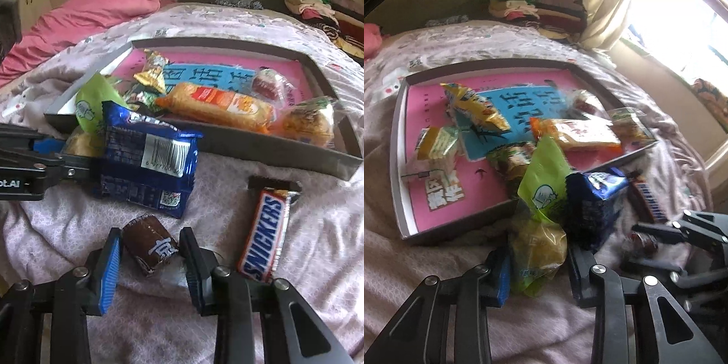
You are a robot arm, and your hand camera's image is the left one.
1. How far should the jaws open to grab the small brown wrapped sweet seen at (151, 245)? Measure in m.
Looks like 0.024 m.
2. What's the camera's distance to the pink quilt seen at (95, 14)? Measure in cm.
About 54.8 cm.
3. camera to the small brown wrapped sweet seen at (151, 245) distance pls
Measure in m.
0.098 m or so.
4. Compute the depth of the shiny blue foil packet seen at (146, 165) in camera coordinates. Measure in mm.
Looks like 121 mm.
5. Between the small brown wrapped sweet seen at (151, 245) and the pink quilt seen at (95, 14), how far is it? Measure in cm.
I'd say 83.2 cm.
